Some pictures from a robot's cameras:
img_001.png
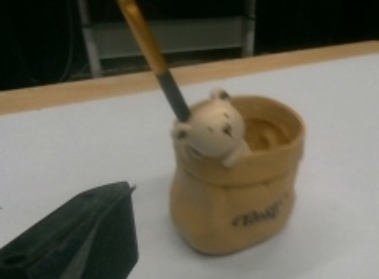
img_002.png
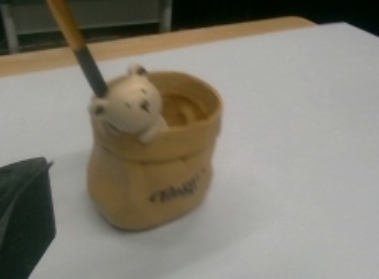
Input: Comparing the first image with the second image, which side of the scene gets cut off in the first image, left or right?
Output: right
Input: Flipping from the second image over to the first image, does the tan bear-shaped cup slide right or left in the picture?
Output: right
